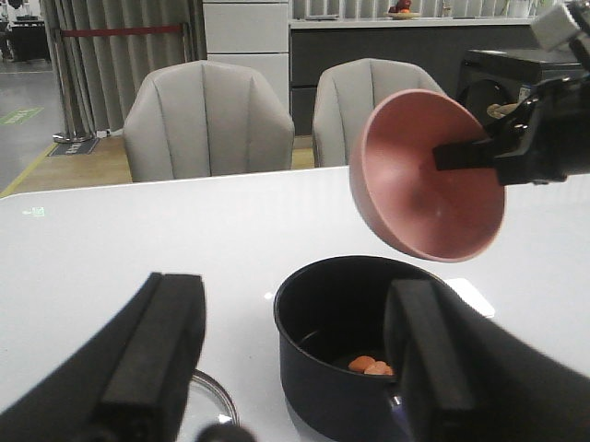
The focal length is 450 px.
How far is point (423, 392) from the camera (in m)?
0.087
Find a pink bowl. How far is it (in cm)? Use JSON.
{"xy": [430, 214], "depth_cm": 37.8}
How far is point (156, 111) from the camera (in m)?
1.289
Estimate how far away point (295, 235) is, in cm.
70.0
